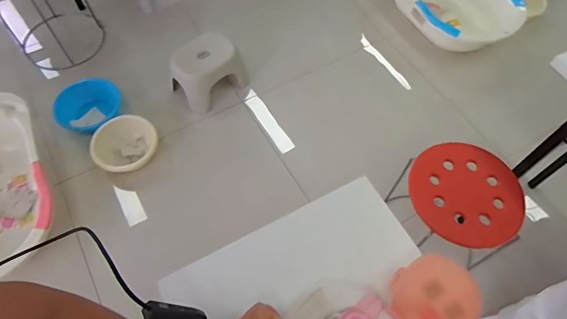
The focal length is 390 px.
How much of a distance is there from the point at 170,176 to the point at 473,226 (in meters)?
1.211

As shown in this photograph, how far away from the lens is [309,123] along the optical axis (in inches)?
74.74

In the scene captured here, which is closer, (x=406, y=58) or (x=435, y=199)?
(x=435, y=199)

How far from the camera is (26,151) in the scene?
1.456 meters

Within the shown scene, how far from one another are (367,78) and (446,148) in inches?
33.22

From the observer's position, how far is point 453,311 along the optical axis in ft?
1.639

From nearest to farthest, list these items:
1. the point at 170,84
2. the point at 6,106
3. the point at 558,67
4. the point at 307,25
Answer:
the point at 558,67
the point at 6,106
the point at 170,84
the point at 307,25

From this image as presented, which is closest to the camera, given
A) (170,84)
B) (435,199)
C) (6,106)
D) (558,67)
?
(558,67)

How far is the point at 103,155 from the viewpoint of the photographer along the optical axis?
1512mm

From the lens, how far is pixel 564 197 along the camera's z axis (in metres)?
2.373

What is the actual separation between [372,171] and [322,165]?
26.8cm

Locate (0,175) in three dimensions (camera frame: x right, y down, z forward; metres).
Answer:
(-1.029, 0.058, 1.440)

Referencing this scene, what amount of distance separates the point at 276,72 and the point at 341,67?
11.81 inches

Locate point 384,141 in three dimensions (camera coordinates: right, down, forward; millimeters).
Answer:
(514, -91, 2010)

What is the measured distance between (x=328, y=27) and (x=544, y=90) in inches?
42.85

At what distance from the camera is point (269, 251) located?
64.9 centimetres

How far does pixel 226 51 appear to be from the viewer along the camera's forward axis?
62.00 inches

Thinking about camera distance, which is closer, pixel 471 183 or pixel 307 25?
pixel 471 183

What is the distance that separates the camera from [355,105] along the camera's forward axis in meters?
1.928

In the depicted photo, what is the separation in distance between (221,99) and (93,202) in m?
0.655

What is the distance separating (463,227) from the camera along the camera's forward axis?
3.383ft

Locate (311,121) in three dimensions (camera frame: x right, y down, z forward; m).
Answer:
(0.135, -0.185, 1.898)

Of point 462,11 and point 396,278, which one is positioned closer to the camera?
point 396,278
